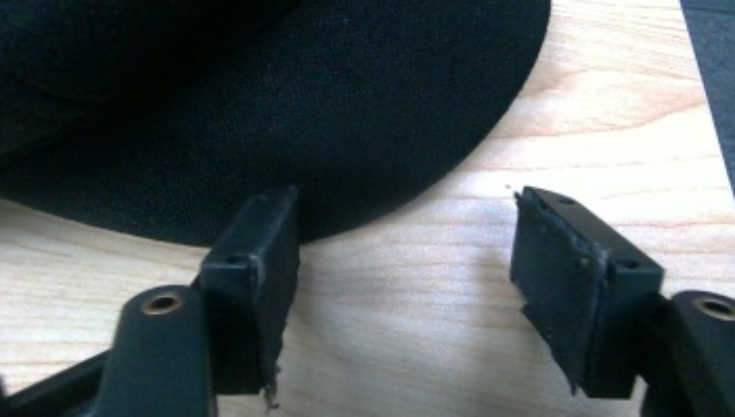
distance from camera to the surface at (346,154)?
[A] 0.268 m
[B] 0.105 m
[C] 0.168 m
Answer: [B]
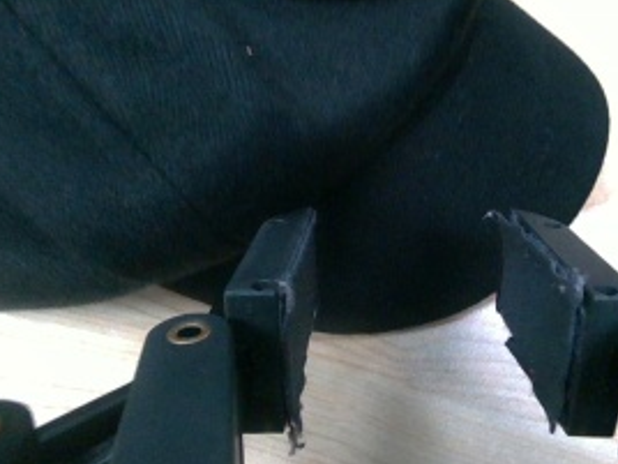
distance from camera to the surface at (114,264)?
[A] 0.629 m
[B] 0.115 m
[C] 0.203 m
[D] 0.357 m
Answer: [B]
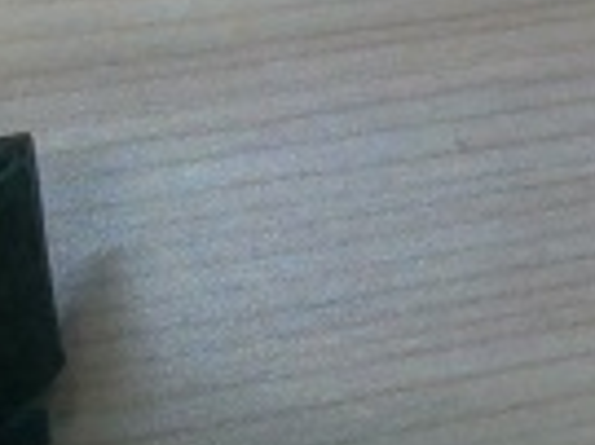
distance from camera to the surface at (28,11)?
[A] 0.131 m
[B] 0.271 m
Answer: [A]
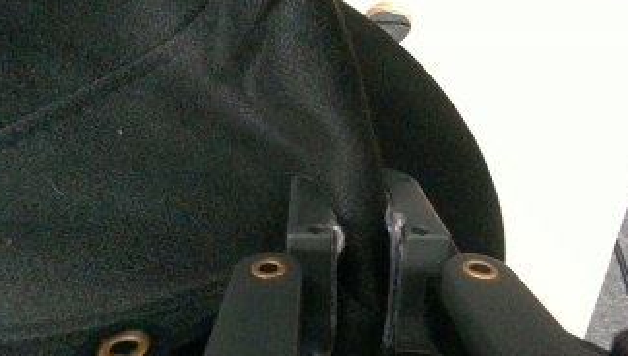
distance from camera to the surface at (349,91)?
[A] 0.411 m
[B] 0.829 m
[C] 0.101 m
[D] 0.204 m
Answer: [C]
